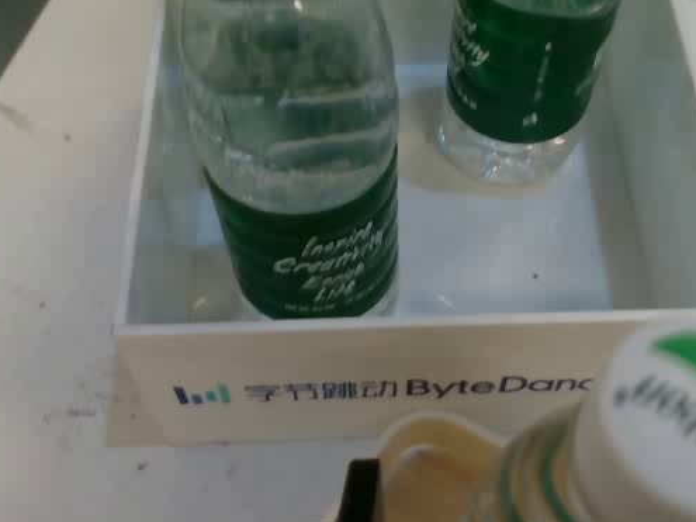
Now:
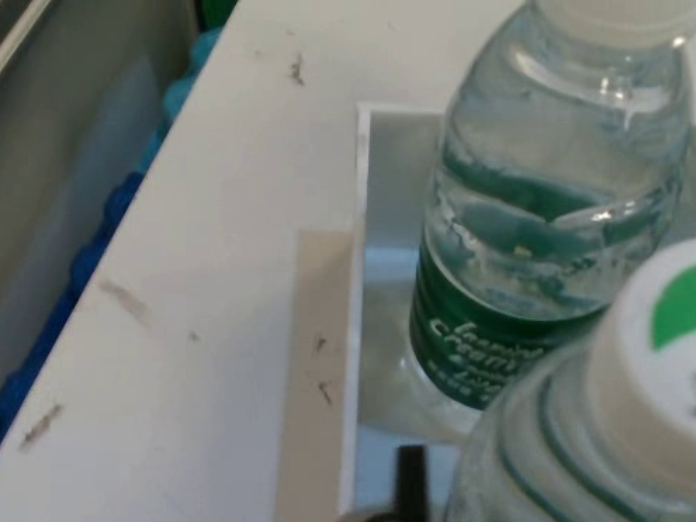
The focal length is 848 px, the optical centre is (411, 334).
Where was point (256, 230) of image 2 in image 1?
[121, 62]
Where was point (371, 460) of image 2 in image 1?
[210, 213]
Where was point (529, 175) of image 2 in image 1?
out of view
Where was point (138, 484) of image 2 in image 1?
[21, 240]
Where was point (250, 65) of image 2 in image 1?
out of view
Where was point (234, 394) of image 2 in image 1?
[100, 176]
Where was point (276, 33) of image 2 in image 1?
out of view
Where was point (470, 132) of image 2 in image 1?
out of view
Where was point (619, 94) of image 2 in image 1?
out of view
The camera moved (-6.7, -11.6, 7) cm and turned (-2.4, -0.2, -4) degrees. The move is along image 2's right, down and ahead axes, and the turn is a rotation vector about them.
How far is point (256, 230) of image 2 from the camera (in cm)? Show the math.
In image 1: (121, 62)
Lens distortion: small
Without the rotation = (121, 62) rotated by (2.4, 0.2, 4) degrees = (141, 3)
Parallax in y = 3 - 230 = -227 px
Pixels from centre = 3 - 334 = -331 px
Depth = (focal length · move down - pixels from centre · move ahead) / parallax = (848 · (-11.6) - (-331) · 7) / (-227) = (-9836.8 - (-2317)) / (-227) = -7519.8 / (-227) = 33.1 cm
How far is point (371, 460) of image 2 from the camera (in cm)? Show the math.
In image 1: (210, 213)
Lens distortion: small
Without the rotation = (210, 213) rotated by (2.4, 0.2, 4) degrees = (222, 163)
Parallax in y = 163 - 460 = -297 px
Pixels from centre = 163 - 334 = -171 px
Depth = (focal length · move down - pixels from centre · move ahead) / parallax = (848 · (-11.6) - (-171) · 7) / (-297) = (-9836.8 - (-1197)) / (-297) = -8639.8 / (-297) = 29.1 cm
